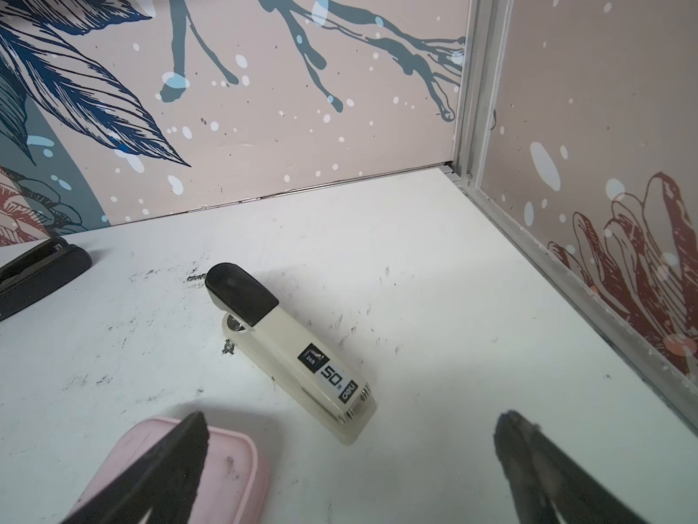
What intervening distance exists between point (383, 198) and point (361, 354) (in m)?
0.229

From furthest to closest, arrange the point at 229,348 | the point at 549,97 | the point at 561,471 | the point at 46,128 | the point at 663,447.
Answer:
the point at 46,128
the point at 549,97
the point at 229,348
the point at 663,447
the point at 561,471

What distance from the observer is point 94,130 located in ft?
1.282

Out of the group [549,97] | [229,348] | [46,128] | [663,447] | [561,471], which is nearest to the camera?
[561,471]

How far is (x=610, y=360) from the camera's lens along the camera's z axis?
20.8 centimetres

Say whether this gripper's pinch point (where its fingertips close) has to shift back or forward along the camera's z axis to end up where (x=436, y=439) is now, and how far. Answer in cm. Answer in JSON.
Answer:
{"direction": "forward", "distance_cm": 8.8}

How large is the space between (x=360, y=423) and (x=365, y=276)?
134 mm

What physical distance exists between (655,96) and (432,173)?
24.4 cm

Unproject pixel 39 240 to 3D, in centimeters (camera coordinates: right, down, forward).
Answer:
(-46.7, -3.0, 45.0)

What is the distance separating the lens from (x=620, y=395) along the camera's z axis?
0.626ft

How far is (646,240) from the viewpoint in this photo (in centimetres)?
24.7

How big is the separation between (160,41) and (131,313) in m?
0.300

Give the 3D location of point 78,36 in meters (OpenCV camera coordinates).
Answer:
(-0.309, -0.242, 0.337)

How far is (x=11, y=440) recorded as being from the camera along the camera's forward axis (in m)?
0.211

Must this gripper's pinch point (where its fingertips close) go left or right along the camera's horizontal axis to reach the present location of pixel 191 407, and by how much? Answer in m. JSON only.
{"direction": "left", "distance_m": 0.113}

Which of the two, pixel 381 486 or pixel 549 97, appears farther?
pixel 549 97

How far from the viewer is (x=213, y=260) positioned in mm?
337

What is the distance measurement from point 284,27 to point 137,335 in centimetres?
36.4

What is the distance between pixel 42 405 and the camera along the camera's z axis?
22.9 cm

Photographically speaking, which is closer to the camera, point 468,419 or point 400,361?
point 468,419

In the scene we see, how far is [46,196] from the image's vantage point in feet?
1.386

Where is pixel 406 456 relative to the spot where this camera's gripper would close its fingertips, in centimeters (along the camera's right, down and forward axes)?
(3.5, 6.1, 8.3)

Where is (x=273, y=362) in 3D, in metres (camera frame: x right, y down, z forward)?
(-0.049, 0.061, 0.193)

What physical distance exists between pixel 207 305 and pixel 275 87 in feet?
0.933

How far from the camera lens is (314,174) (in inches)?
18.57

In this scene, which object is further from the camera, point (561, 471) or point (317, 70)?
point (317, 70)

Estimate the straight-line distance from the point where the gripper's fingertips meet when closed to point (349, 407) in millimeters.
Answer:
81
